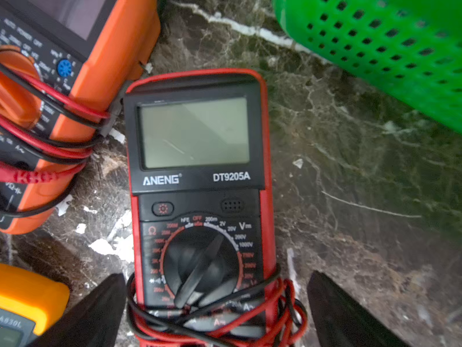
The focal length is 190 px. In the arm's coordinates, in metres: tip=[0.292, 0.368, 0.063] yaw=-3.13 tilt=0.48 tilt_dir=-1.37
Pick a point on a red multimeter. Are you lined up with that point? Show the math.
Red multimeter: at (198, 180)
Going straight down, the gripper lands at: (218, 274)
Error right in the picture ≈ -0.012 m
Error up in the picture ≈ 0.047 m
Picture right, in the arm's axes = (cos(yaw), sin(yaw)) = (cos(-3.13), sin(-3.13)) = (-1.000, -0.012)
Picture up, in the arm's axes = (-sin(yaw), cos(yaw)) = (0.012, -1.000)
Move = error right × picture right + error up × picture up = -0.012 × (-1.000, -0.012) + 0.047 × (0.012, -1.000) = (0.013, -0.047) m
New position = tip + move = (0.292, 0.368) + (0.013, -0.047) = (0.305, 0.321) m
Distance to move = √(0.013² + (-0.047)²) = 0.049 m
Lined up (within 0.02 m)? 0.049 ≥ 0.02, so no
